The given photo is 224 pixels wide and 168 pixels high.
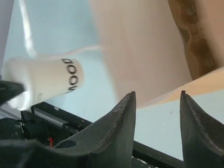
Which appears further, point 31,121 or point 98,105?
point 31,121

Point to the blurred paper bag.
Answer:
[145,32]

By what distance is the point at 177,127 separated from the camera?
1.539ft

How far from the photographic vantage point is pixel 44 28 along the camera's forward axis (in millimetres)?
714

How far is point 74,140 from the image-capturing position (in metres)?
0.083

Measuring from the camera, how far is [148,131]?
51.1 cm

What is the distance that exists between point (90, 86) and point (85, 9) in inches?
7.75

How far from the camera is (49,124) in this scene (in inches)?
27.07

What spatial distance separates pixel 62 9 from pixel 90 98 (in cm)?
26.4

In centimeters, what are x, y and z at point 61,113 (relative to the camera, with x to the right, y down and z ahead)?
(-13.3, 7.9, 67.9)

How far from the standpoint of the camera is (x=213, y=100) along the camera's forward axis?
1.387ft

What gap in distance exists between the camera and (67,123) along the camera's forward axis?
0.663 m

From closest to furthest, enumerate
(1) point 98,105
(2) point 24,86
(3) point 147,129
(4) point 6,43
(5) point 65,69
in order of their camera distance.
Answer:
(2) point 24,86
(5) point 65,69
(3) point 147,129
(1) point 98,105
(4) point 6,43

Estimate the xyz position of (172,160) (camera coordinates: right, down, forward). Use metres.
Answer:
(0.126, 0.159, 0.477)

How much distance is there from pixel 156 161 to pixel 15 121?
1.140 ft

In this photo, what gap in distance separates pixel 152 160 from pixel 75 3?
442mm

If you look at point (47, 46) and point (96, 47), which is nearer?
point (96, 47)

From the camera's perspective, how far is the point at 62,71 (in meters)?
0.438
